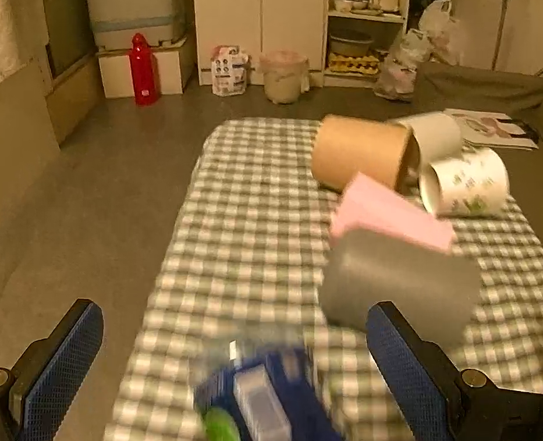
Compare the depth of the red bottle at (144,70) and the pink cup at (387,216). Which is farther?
Looks like the red bottle.

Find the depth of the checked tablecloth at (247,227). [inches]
12.9 inches.

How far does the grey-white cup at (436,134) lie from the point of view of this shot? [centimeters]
Somewhere near 36.7 centimeters.

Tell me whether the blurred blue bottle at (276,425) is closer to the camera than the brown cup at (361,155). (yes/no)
Yes.

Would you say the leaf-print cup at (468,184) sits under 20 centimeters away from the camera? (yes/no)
No.

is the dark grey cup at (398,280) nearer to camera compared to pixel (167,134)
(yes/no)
Yes.

